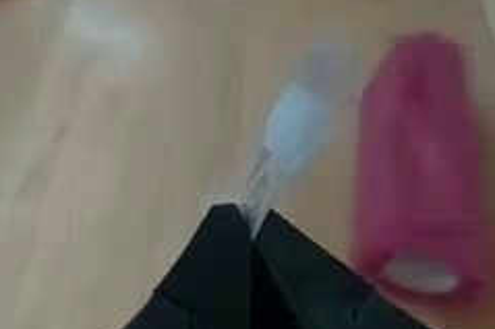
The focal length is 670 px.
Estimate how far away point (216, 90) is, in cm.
39.2
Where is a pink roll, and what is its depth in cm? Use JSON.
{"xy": [425, 245], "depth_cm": 22.7}
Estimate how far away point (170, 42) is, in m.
0.451
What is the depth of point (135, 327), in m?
0.066
